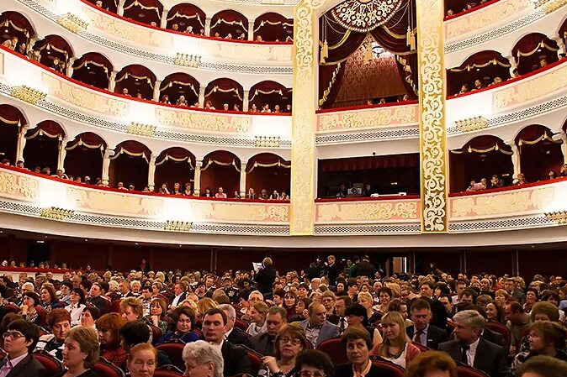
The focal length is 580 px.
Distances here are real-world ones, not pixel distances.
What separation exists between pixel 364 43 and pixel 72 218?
12.1 m

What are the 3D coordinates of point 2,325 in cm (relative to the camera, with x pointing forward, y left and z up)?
(489, 240, -118)

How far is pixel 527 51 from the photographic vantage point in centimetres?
1704

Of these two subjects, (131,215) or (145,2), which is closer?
(131,215)

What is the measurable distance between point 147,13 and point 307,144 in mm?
7589

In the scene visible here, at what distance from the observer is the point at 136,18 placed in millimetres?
20651

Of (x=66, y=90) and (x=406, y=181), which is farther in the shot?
(x=406, y=181)

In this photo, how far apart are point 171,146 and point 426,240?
8.49 meters

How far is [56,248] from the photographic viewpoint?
54.9 ft

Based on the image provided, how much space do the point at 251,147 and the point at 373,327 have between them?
46.3 feet

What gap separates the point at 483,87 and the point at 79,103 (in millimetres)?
11613

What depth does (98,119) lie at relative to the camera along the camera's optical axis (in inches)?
680

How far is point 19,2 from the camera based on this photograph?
15292 mm

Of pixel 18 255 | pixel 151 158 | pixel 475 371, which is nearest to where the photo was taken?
pixel 475 371

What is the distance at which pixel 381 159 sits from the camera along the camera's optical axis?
1886 centimetres

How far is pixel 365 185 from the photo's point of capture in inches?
783

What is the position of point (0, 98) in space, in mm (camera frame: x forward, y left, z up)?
(14469, 7123, 2265)

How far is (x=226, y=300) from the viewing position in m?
6.67

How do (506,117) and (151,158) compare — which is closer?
(506,117)

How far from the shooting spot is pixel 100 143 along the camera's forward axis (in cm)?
1792

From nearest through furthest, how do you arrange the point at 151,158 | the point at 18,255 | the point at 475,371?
the point at 475,371, the point at 18,255, the point at 151,158

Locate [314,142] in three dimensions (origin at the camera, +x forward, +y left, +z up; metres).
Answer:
(18.81, -0.97, 1.48)

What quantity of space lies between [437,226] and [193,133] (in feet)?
26.7
